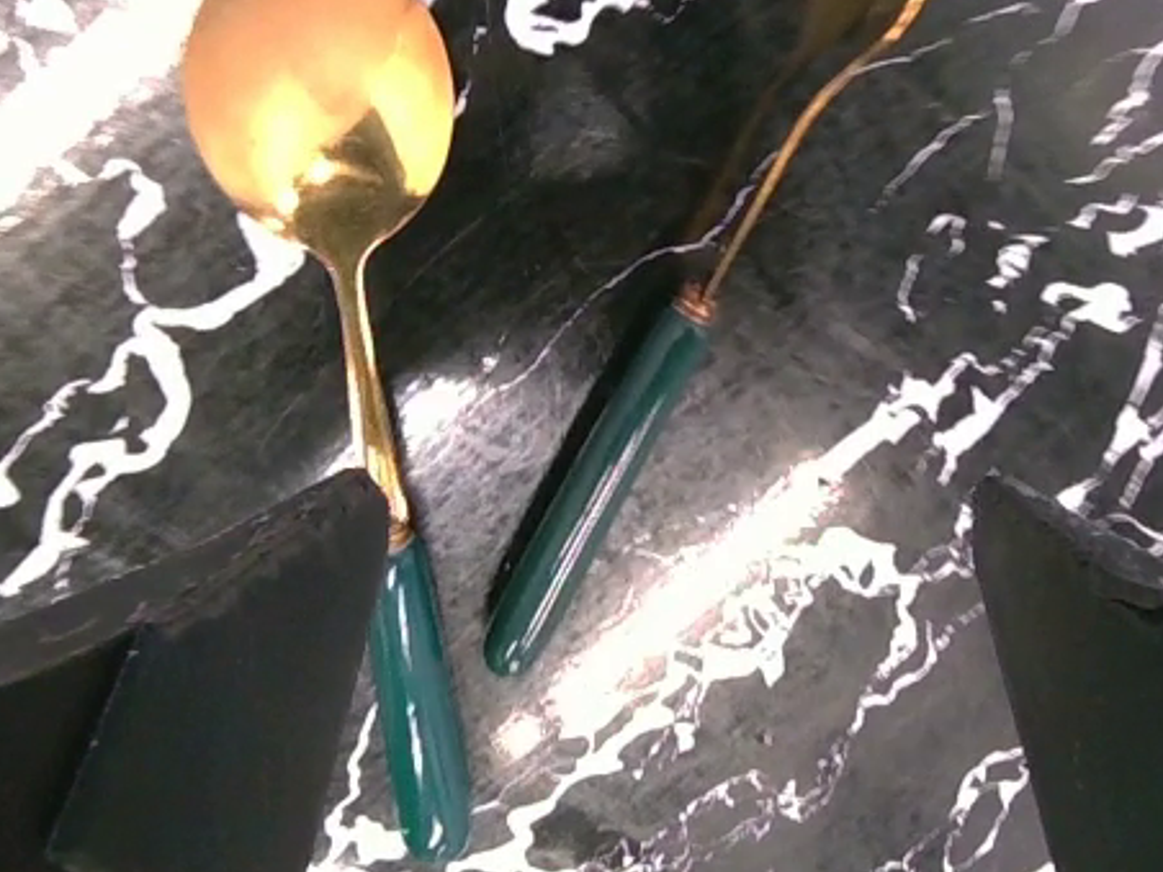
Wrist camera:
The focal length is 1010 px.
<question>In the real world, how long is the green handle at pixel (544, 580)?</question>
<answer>8.2 cm</answer>
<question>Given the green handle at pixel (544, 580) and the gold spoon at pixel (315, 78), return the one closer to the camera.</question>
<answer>the gold spoon</answer>
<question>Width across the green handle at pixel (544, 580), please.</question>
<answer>1.2 cm</answer>
